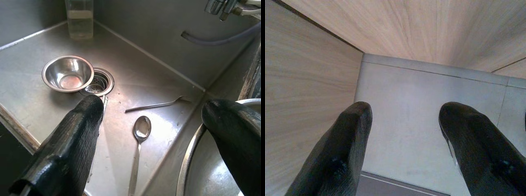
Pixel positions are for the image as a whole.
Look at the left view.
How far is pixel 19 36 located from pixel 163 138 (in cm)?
49.6

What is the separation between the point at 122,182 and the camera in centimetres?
32.0

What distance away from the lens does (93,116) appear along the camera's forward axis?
0.079 metres

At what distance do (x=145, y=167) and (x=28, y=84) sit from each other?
1.145 feet

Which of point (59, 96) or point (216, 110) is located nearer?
point (216, 110)

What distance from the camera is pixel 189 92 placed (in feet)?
1.547

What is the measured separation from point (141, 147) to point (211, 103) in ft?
0.974

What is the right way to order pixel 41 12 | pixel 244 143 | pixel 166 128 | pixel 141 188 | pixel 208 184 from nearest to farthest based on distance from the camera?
pixel 244 143
pixel 208 184
pixel 141 188
pixel 166 128
pixel 41 12

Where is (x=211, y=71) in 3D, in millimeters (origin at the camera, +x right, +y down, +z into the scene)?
(221, -66, 437)

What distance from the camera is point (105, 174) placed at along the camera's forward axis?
12.78 inches

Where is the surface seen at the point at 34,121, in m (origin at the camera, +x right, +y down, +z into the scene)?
(-0.213, 0.058, 0.365)

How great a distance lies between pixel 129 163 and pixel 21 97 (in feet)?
0.983

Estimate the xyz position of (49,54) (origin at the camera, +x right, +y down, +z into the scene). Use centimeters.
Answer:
(-23.8, -12.3, 48.2)

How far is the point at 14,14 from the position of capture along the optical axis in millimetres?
434

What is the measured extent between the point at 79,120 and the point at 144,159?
0.313 metres

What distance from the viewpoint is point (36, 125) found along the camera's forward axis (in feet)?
1.186

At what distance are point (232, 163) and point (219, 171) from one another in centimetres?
5.5

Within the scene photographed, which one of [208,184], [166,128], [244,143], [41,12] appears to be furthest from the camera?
[41,12]

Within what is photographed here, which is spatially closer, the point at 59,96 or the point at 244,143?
the point at 244,143

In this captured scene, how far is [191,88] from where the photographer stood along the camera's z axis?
18.87 inches

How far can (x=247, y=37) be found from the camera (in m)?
0.328

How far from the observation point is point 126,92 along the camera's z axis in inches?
17.76

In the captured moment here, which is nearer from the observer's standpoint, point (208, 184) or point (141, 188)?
point (208, 184)
